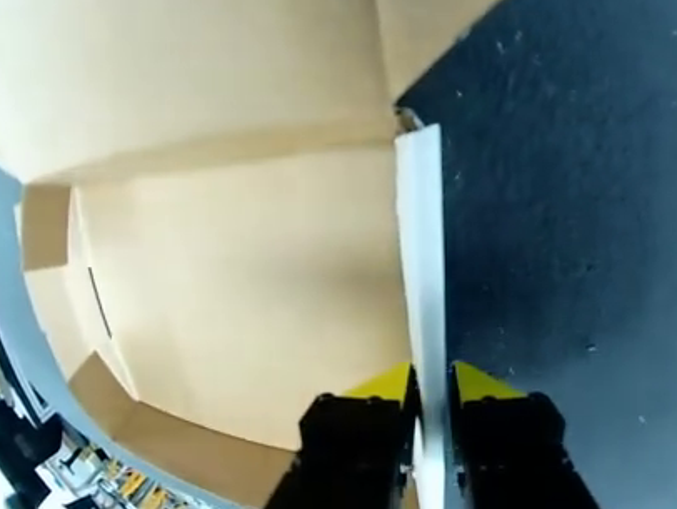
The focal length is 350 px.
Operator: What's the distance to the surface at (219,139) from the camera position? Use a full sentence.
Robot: Along the camera's viewing axis, the surface at (219,139) is 11.3 centimeters out.
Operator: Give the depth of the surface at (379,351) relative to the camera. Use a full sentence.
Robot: The camera sees the surface at (379,351) at a depth of 11.4 centimeters.
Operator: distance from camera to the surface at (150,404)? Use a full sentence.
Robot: In this image, the depth of the surface at (150,404) is roughly 18.5 centimeters.
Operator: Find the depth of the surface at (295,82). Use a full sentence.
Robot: The distance between the lens and the surface at (295,82) is 9.8 centimeters.
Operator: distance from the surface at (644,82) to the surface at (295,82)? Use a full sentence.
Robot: The Euclidean distance from the surface at (644,82) to the surface at (295,82) measures 10.8 centimeters.
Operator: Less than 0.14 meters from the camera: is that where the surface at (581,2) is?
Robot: yes
